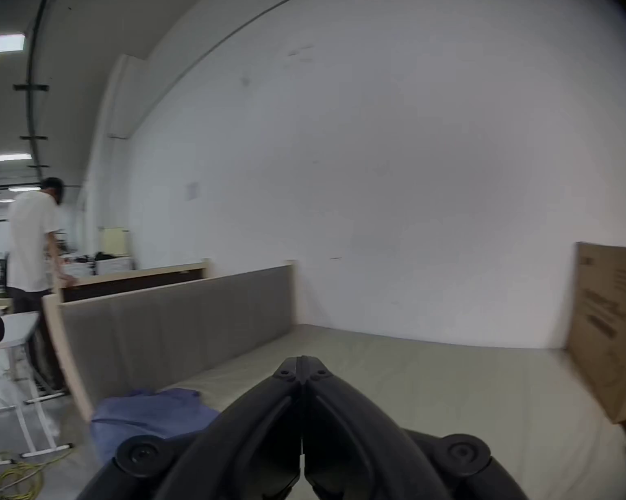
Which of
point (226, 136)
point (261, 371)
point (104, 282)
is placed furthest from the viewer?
point (226, 136)

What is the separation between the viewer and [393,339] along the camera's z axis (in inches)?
40.27

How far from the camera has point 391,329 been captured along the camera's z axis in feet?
3.548

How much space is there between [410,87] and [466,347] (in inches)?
50.64

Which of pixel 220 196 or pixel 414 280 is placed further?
pixel 220 196

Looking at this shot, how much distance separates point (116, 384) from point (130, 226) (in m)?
3.619

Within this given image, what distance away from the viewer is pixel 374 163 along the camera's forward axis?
108.2 centimetres

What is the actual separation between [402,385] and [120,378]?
3.030 feet

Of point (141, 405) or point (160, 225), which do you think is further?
point (160, 225)

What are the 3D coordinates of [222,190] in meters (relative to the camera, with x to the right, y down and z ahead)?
(-0.691, -0.473, 1.665)

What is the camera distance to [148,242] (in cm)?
255.9

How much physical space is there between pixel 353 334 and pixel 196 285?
79.3 cm

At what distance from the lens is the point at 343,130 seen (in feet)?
3.772

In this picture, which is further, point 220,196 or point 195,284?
point 220,196

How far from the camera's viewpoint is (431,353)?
84.2cm

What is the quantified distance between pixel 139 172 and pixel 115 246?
49.71 inches

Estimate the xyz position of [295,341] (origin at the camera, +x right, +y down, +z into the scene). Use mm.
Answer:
(-83, 450, 1078)

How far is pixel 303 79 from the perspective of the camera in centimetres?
124.4

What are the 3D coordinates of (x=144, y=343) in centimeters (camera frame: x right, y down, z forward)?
(-54.6, 29.9, 57.4)

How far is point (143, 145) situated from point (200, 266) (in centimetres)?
264.5

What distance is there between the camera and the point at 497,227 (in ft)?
2.651

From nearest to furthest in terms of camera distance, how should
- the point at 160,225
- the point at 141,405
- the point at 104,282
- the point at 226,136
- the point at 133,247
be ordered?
the point at 141,405, the point at 104,282, the point at 226,136, the point at 160,225, the point at 133,247

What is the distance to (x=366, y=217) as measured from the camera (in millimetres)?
1127
